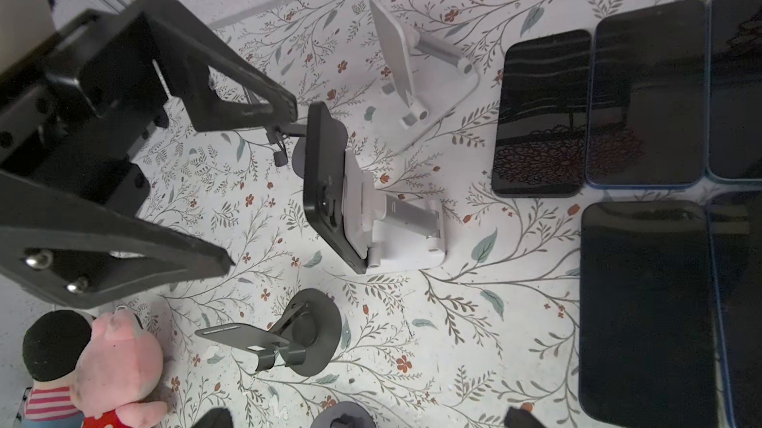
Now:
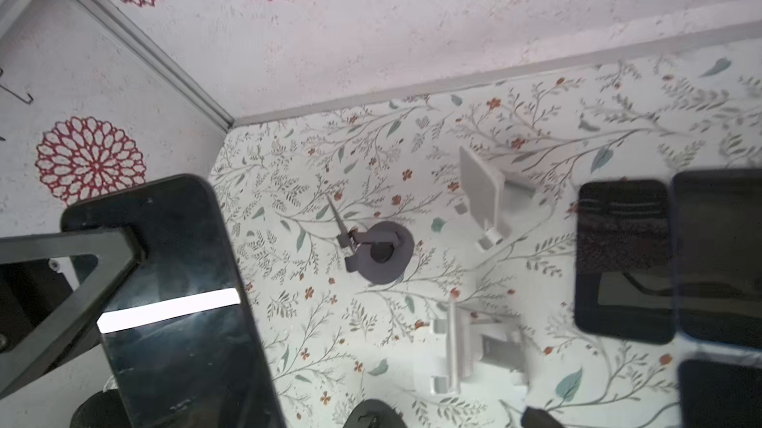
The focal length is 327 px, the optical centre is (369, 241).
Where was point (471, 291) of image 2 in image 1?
[400, 174]
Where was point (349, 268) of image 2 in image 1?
[279, 164]
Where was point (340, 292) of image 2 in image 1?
[278, 195]
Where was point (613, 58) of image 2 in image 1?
out of view
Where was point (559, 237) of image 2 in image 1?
[485, 107]
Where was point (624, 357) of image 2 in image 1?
[536, 213]
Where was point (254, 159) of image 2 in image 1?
hidden
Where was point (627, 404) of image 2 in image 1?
[535, 256]
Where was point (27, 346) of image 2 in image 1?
moved
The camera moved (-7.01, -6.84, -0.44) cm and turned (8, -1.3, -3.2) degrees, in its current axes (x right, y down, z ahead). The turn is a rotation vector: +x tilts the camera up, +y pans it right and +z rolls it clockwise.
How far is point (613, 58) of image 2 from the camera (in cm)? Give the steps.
In image 1: out of view, so can't triangulate
Depth: about 39.3 cm
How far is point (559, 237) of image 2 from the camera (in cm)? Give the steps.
In image 1: (485, 107)
Lens distortion: small, but non-square pixels can throw off triangulation
Depth: about 34.0 cm
